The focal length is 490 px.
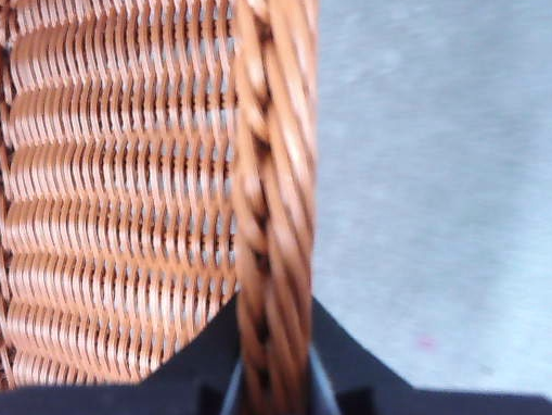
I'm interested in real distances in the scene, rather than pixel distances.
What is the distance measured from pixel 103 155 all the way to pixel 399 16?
0.21m

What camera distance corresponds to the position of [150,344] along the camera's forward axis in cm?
18.9

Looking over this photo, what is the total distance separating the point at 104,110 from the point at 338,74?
162 mm

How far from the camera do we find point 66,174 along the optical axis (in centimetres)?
21.1

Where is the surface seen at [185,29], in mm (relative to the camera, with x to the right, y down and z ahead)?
(-34, -67, 185)

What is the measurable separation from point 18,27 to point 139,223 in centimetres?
11.7

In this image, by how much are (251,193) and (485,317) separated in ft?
0.84

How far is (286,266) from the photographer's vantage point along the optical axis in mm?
88

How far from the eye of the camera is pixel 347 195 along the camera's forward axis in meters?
0.31

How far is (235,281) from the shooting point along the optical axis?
0.561 ft

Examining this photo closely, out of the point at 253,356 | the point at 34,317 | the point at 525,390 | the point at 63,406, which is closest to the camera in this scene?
the point at 63,406

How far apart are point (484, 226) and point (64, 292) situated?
0.772 feet

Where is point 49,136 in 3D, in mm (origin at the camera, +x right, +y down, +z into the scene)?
(-100, -32, 218)

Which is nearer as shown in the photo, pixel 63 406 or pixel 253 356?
pixel 63 406

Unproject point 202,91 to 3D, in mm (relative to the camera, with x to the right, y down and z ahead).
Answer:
(-27, -43, 180)

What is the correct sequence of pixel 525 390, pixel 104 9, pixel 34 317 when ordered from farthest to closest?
pixel 525 390 > pixel 34 317 > pixel 104 9

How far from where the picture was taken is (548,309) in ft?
0.96

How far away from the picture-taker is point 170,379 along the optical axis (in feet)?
0.27

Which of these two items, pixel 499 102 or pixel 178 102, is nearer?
pixel 178 102

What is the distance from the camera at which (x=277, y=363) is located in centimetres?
9.1

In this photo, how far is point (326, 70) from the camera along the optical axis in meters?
0.31

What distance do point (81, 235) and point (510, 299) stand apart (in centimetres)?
24.4
